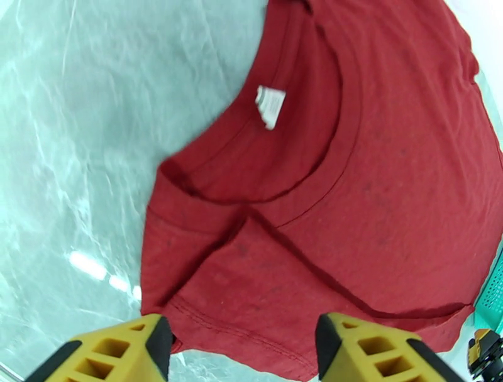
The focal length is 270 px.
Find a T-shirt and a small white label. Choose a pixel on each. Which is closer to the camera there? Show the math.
T-shirt: pixel (360, 208), depth ~ 20.0 cm
Small white label: pixel (270, 100), depth ~ 16.2 cm
Depths: 16.2 < 20.0
Closer: small white label
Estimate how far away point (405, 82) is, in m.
0.192
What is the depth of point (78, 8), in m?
0.112
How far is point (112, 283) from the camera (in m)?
0.159
